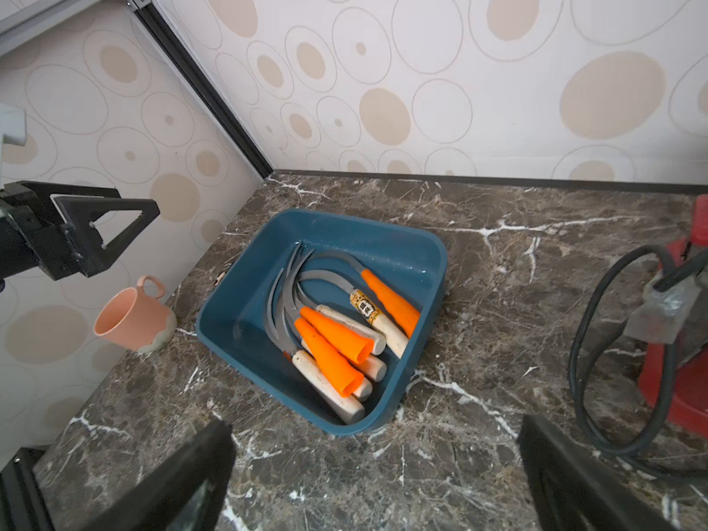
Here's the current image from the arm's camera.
[INFO] the glossy plastic storage box located at (367, 241) side relative to gripper (left/right): Left.
[INFO] forward gap from the gripper tips along the gripper's pointing direction to the glossy plastic storage box located at (367, 241): 37.3 cm.
